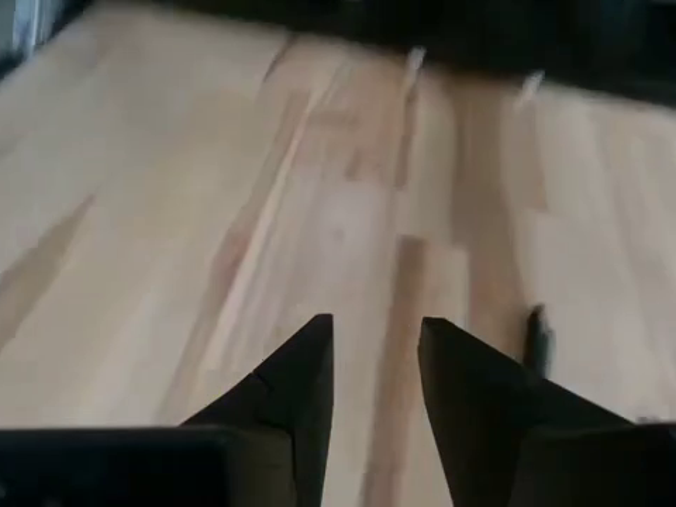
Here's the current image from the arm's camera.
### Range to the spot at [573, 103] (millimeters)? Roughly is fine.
407 millimeters.

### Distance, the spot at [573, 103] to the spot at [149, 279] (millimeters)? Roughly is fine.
381 millimeters.

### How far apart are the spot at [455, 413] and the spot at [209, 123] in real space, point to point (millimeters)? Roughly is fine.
311 millimeters.

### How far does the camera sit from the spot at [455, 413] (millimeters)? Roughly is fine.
82 millimeters.

